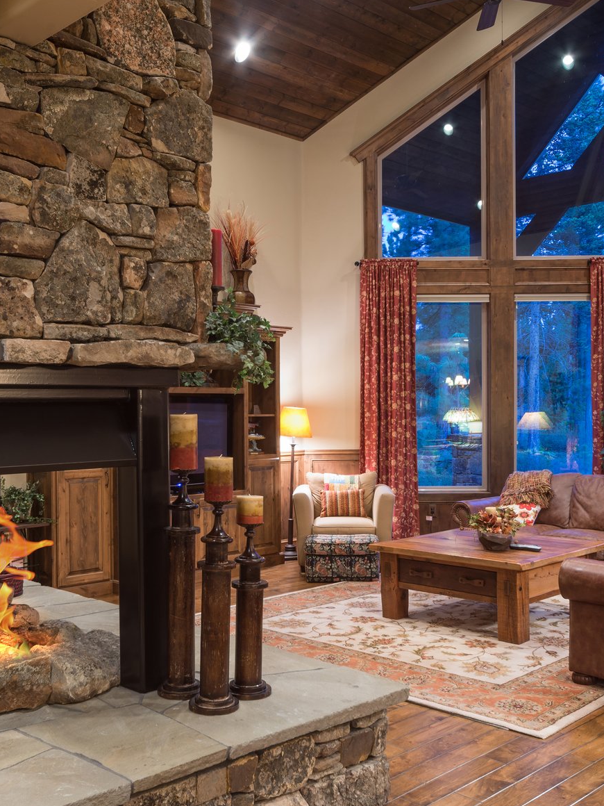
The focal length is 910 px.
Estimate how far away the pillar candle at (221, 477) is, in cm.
294.3
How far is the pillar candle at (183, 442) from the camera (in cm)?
309.5
